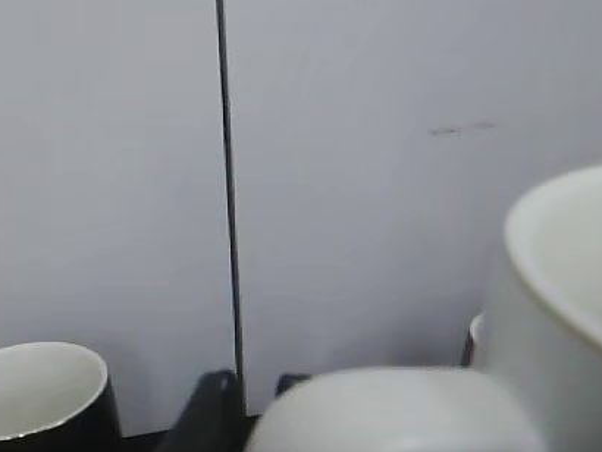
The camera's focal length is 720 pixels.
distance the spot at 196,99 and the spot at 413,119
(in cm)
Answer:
They're about 12.1 centimeters apart.
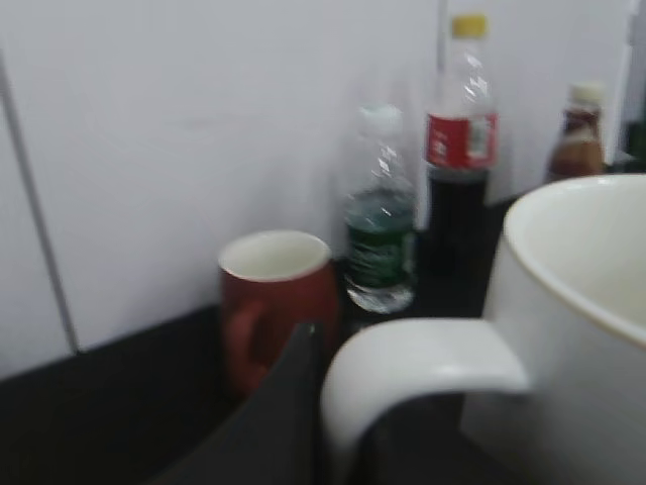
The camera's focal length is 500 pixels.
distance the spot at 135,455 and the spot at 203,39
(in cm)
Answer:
They're about 28.0 centimeters apart.
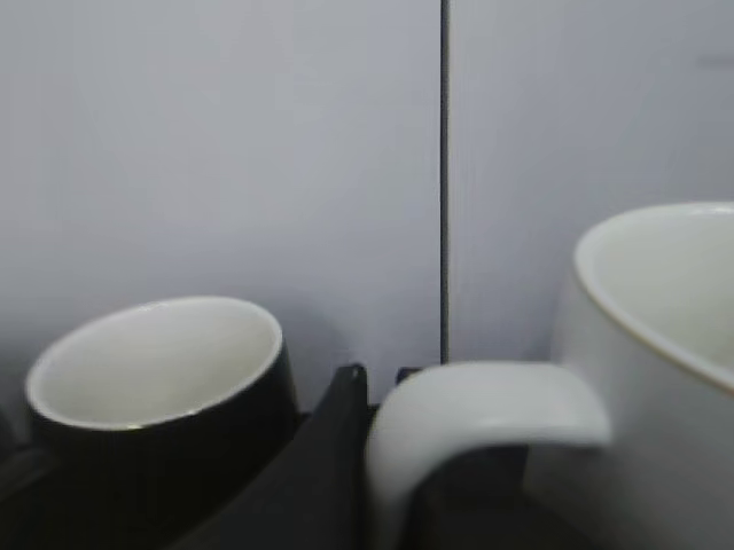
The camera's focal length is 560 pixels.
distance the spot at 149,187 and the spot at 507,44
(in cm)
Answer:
They're about 18.9 centimeters apart.
